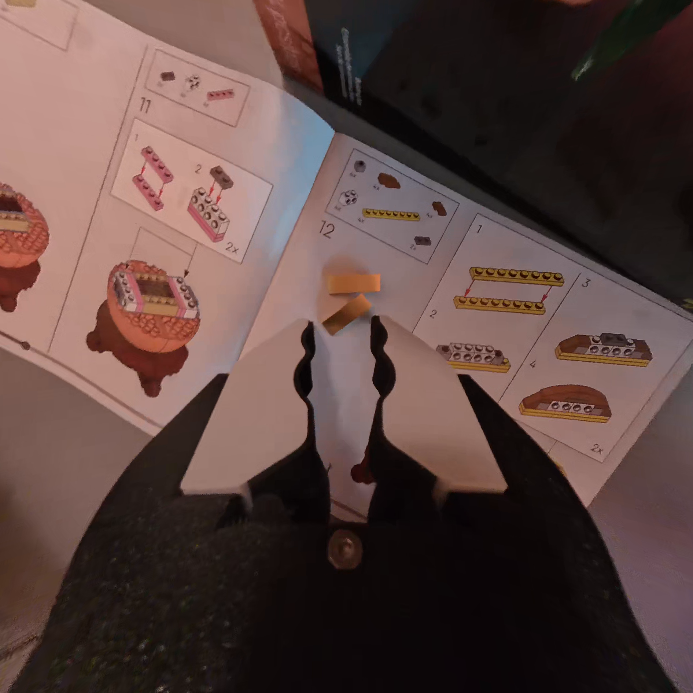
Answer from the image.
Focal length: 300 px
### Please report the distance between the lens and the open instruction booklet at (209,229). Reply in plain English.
That's 0.138 m.

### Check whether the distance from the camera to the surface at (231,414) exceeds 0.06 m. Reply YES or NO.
YES.

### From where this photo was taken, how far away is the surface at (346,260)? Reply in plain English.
0.143 m or so.

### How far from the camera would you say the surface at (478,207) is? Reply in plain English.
0.135 m from the camera.

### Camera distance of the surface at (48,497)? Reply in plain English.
About 0.179 m.

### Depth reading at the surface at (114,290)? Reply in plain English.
The depth is 0.153 m.

